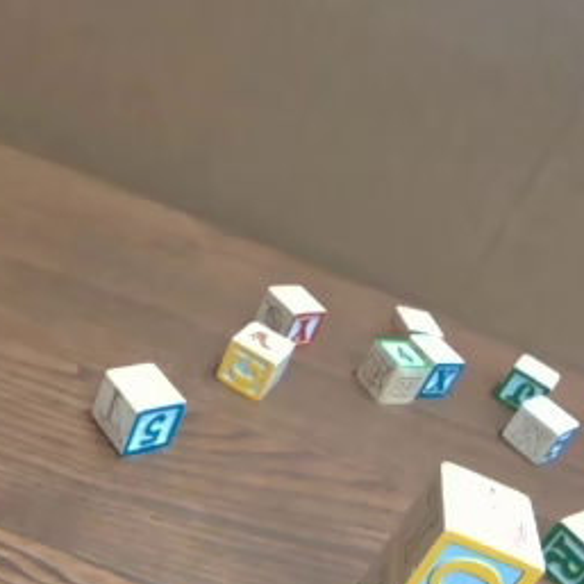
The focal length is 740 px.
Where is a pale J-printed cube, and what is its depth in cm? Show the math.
Location: (139, 407)
Edge pixels: (111, 371), (165, 444)
Apparent size = √((165 − 111)² + (444 − 371)²) = 91 px
Physical size ≈ 4.5 cm
Depth = focal length × physical size ÷ apparent size = 740 × 4.5 ÷ 91 = 36.6 cm
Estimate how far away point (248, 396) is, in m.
0.43
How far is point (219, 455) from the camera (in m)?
0.38
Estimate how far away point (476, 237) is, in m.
0.61
